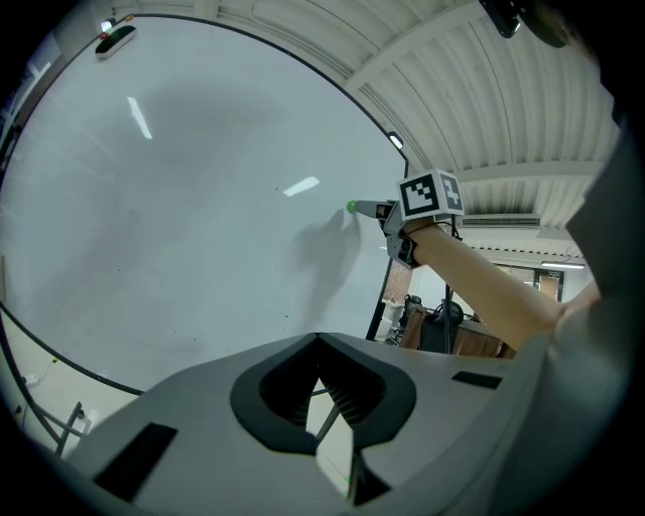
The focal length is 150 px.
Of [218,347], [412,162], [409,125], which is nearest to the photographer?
[218,347]

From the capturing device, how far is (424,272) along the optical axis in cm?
426.2

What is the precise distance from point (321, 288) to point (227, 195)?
27.2cm

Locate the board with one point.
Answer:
(181, 202)

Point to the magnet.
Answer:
(351, 208)

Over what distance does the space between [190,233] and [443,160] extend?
2580 millimetres

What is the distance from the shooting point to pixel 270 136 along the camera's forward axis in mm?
244

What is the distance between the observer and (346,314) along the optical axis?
0.408 metres

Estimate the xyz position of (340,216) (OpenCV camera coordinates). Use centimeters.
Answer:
(4.4, -9.5, 35.8)

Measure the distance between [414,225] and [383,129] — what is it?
0.457 m

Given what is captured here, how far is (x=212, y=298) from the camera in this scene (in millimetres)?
223

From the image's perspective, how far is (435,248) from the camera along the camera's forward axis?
0.205 m

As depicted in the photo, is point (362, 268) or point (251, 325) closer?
point (251, 325)

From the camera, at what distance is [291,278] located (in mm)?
306

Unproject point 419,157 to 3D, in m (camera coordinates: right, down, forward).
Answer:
(1.339, -1.340, 1.657)

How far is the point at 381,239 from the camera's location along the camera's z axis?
459 mm

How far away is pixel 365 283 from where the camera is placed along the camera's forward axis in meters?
0.437

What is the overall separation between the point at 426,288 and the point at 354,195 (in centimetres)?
501.0
